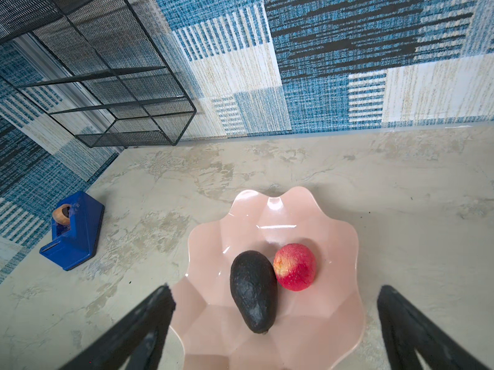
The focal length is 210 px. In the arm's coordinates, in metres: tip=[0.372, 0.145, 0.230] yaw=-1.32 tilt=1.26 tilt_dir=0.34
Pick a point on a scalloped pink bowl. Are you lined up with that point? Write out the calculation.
Scalloped pink bowl: at (270, 206)
Spot straight below the gripper: (321, 359)
Offset right in the picture: about -0.058 m
Offset up in the picture: about 0.194 m
Picture right, in the arm's axes = (cos(yaw), sin(yaw)) = (cos(-1.32), sin(-1.32)) = (0.248, -0.969)
Picture up, in the arm's axes = (-sin(yaw), cos(yaw)) = (0.969, 0.248)
Move = offset right * picture right + offset up * picture up = -0.058 * (0.248, -0.969) + 0.194 * (0.969, 0.248) = (0.174, 0.104) m
Target = tip + move = (0.372, 0.145) + (0.174, 0.104) = (0.546, 0.249) m
Distance to move = sqrt(0.174^2 + 0.104^2) = 0.203 m
Lined up (within 0.02 m)? 0.203 >= 0.02, so no
